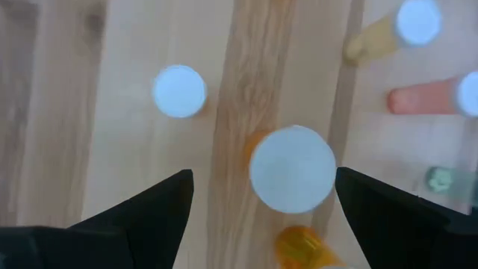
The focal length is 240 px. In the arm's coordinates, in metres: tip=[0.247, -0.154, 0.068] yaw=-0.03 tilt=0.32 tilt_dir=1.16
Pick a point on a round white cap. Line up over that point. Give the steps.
Round white cap: pixel (419, 15)
Spot straight below the gripper: (257, 173)
Offset right in the image: about 0.090 m
Offset up in the image: about 0.084 m
Image right, in the arm's axes = (cos(yaw), sin(yaw)) = (cos(-0.03), sin(-0.03)) = (1.000, -0.030)
Image up, in the arm's axes = (-sin(yaw), cos(yaw)) = (0.030, 1.000)
Move = offset right * image right + offset up * image up = 0.090 * (1.000, -0.030) + 0.084 * (0.030, 1.000) = (0.093, 0.081) m
Target = tip + move = (0.247, -0.154) + (0.093, 0.081) = (0.340, -0.073) m
Distance to move = sqrt(0.093^2 + 0.081^2) = 0.123 m
Lined up before the move (within 0.02 m)? 0.123 >= 0.02, so no
